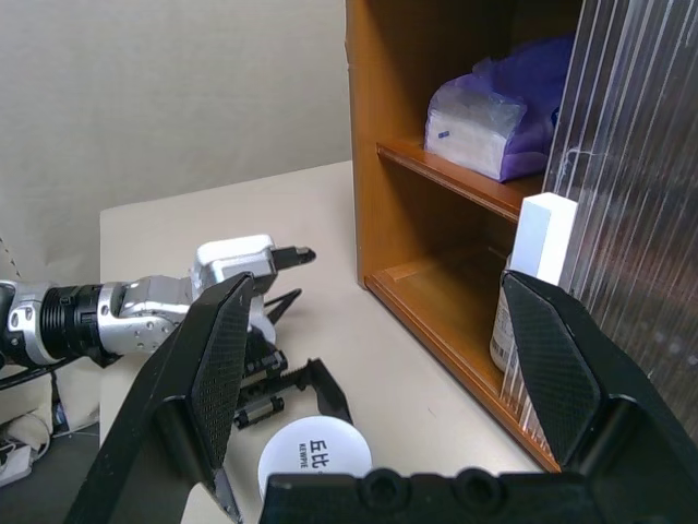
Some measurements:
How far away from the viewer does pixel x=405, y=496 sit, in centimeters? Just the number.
6.0
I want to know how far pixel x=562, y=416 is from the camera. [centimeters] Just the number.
7.8
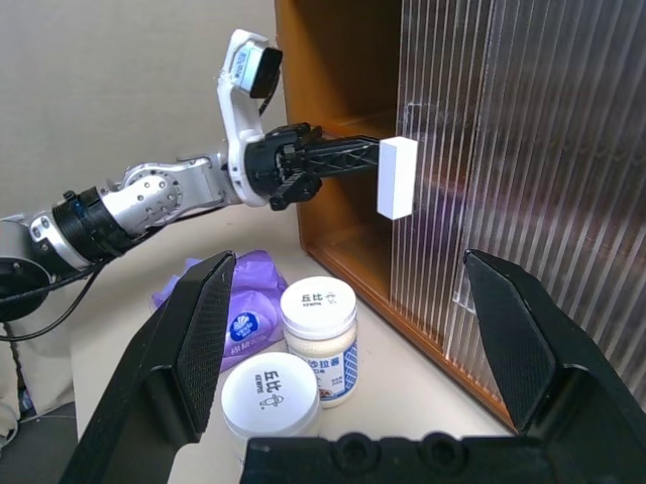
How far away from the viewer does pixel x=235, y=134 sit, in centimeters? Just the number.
31.6
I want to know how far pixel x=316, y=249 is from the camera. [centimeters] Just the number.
42.3
